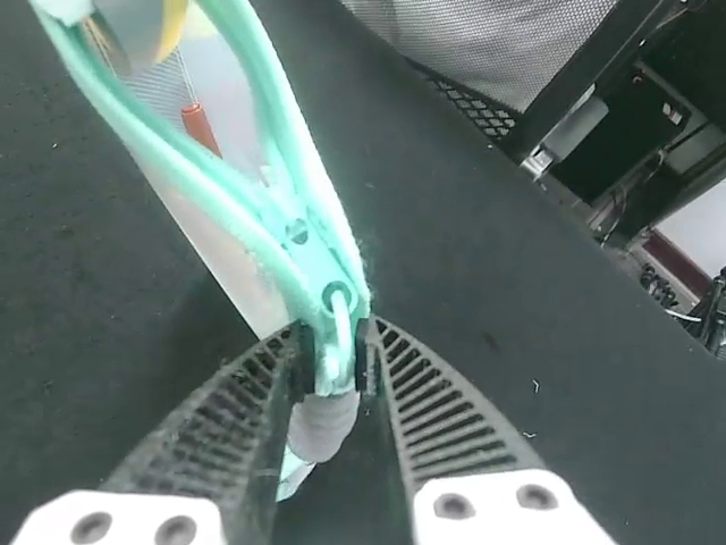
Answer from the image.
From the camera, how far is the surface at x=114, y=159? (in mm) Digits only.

327

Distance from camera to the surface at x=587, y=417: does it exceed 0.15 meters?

yes

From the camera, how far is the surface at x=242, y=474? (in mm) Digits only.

88

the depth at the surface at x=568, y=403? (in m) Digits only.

0.365

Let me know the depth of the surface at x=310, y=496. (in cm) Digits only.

26.8

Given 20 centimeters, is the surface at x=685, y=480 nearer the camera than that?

no

